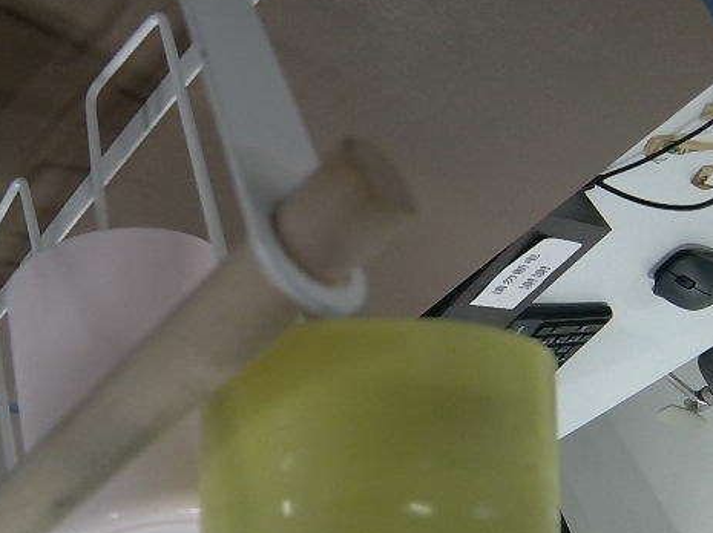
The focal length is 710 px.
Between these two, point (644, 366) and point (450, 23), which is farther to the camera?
point (644, 366)

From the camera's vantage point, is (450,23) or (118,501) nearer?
(118,501)

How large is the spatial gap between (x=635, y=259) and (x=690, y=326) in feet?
0.82

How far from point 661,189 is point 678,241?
0.365ft

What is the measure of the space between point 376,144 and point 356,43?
58 millimetres

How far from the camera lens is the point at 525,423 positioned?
4.70 inches

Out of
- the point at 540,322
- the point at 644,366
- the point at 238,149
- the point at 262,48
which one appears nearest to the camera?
the point at 238,149

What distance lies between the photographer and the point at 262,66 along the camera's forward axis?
0.389 ft

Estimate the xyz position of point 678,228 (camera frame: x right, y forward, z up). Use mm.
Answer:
(311, 709, 36)

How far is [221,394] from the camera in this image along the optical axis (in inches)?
4.81

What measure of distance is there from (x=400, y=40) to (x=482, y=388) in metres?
0.21

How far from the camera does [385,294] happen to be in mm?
432

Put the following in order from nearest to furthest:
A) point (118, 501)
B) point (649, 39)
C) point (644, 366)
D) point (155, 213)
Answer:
point (118, 501) → point (155, 213) → point (649, 39) → point (644, 366)

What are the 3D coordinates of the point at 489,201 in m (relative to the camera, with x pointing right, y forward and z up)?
(0.073, 0.394, 0.036)

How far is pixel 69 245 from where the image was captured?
7.80 inches

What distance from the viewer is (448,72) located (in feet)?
1.02

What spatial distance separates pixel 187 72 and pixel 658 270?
635 mm

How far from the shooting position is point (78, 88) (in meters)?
0.25

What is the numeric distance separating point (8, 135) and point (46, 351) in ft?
0.37

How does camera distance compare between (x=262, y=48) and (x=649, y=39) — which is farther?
(x=649, y=39)

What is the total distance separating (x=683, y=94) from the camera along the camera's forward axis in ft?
1.24

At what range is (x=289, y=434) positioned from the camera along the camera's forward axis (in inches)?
4.35

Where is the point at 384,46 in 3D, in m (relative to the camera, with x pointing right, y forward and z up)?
(0.011, 0.288, 0.089)
